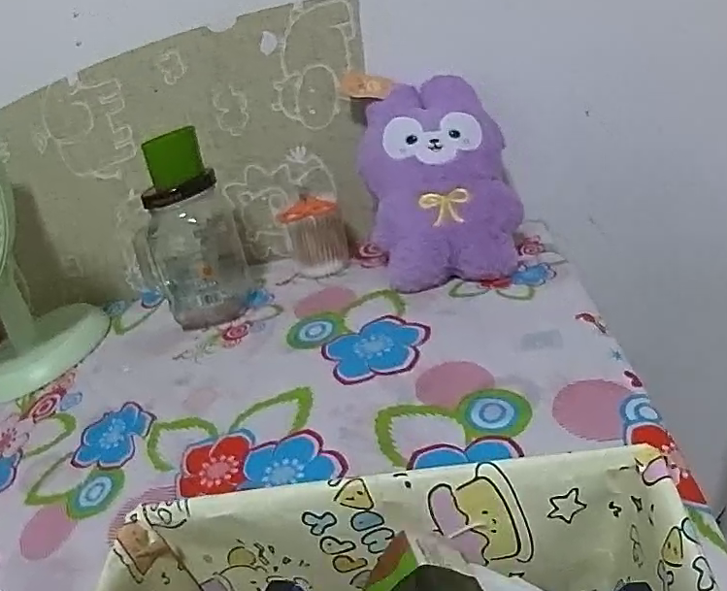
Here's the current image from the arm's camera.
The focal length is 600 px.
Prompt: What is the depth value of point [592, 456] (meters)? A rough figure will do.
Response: 0.18 meters

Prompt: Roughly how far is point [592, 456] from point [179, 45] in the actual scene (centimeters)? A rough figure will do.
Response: 60 centimeters

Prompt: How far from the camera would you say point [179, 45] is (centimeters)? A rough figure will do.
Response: 59 centimeters

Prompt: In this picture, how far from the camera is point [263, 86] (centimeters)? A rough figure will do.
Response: 61 centimeters

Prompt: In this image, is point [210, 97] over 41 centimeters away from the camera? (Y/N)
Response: Y

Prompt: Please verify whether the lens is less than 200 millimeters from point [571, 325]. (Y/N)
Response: N

